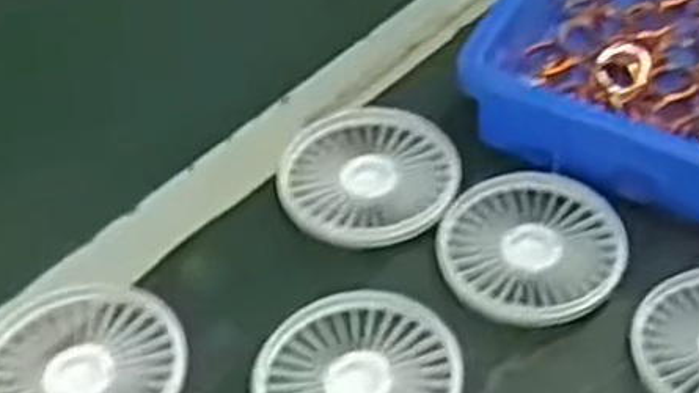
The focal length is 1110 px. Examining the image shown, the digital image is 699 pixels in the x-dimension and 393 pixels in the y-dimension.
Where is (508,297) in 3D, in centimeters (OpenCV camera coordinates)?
(7.4, 4.7, 51.0)

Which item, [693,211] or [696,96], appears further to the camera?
[696,96]

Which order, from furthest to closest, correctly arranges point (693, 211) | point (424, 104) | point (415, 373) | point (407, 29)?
point (407, 29)
point (424, 104)
point (693, 211)
point (415, 373)

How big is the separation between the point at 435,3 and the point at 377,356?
0.268m

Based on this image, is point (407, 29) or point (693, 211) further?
point (407, 29)

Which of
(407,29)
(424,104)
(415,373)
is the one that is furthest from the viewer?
(407,29)

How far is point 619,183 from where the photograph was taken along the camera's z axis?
0.555 meters

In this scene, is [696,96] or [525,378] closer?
[525,378]

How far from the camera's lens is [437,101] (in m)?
0.592

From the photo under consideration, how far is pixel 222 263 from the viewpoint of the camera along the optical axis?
0.528 meters

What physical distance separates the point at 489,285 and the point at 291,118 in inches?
5.96

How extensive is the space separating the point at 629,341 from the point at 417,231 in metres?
0.113

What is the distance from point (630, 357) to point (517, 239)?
0.078 meters

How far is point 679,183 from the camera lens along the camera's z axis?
53.5 centimetres

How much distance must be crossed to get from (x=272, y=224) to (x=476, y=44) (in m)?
0.135

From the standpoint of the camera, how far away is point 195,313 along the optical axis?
508 millimetres

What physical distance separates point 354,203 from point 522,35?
13.8 cm

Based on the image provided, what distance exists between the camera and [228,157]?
1.911 feet

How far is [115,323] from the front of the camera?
0.510 metres

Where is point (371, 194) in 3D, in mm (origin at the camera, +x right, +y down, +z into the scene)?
(11, -1, 551)

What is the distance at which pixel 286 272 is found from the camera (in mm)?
523

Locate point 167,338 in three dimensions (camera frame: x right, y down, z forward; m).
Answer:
(-0.079, 0.062, 0.499)

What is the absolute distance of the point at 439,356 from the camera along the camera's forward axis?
492 millimetres
